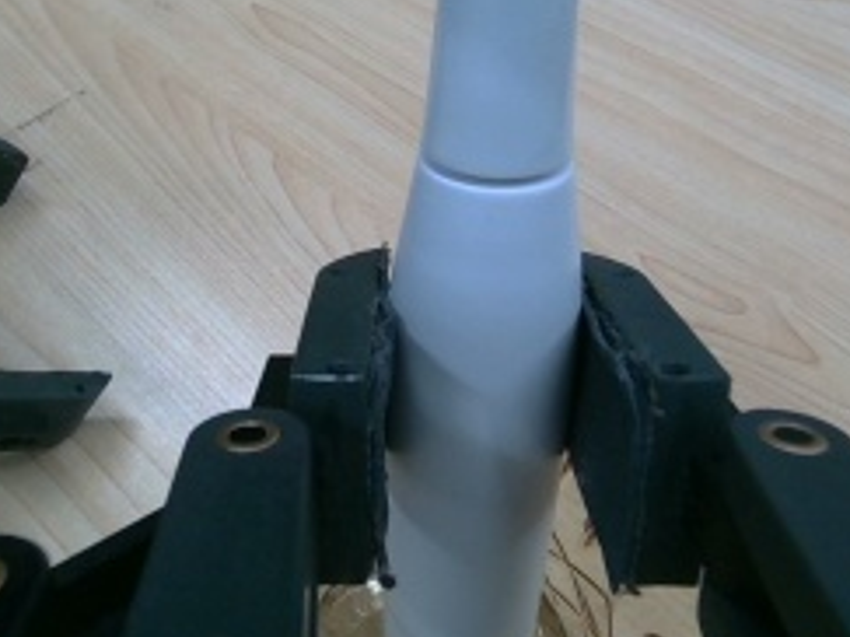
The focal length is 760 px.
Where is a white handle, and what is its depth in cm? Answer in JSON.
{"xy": [491, 197], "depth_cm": 8.1}
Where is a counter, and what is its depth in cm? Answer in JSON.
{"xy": [802, 162], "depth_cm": 27.4}
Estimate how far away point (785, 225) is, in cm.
25.8
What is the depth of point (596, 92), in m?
0.295
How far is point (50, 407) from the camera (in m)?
0.195
